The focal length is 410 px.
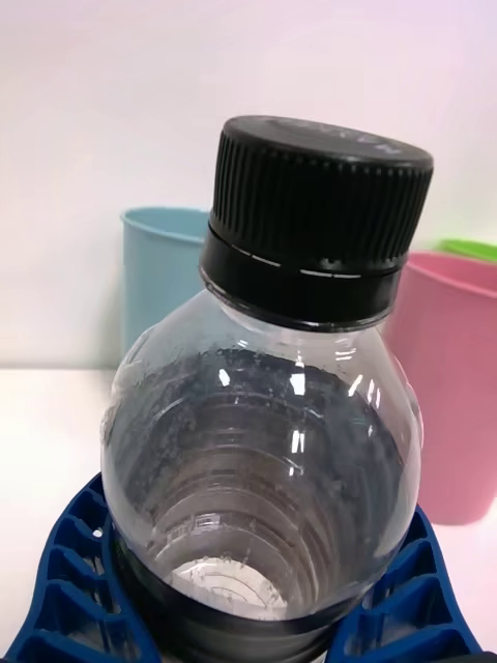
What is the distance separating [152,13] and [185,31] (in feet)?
0.111

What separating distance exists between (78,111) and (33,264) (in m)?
0.174

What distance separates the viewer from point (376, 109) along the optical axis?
18.82 inches

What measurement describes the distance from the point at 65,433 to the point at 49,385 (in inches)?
3.86

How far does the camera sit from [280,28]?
42.1 cm

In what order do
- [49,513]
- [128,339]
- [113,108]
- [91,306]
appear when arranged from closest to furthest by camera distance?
[49,513]
[128,339]
[113,108]
[91,306]

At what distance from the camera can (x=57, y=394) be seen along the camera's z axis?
477 mm

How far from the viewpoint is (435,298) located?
1.048ft

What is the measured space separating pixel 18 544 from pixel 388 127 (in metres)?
0.563

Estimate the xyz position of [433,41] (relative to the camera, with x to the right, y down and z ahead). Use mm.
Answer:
(212, -332, 459)

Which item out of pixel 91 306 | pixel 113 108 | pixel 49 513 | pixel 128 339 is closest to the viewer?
pixel 49 513

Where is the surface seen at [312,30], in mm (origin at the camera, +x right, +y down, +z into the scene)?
(69, -323, 429)

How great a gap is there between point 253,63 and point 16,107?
24.6 centimetres

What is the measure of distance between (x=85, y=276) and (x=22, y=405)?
0.535 feet

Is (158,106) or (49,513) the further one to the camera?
(158,106)

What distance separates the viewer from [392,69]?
0.463 m

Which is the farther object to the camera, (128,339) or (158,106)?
(158,106)

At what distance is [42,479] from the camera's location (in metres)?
0.357

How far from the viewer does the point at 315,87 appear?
17.89 inches

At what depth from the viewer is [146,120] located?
0.430 m

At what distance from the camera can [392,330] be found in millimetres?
371

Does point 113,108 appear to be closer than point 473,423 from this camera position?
No

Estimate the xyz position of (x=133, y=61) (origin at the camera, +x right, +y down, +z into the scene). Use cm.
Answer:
(-11.5, -27.4, 40.6)
